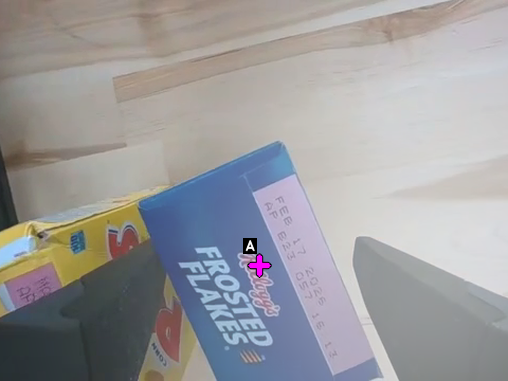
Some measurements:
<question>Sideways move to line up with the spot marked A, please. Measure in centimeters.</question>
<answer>0.3 cm left</answer>
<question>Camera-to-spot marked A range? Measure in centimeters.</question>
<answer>Around 9.7 cm</answer>
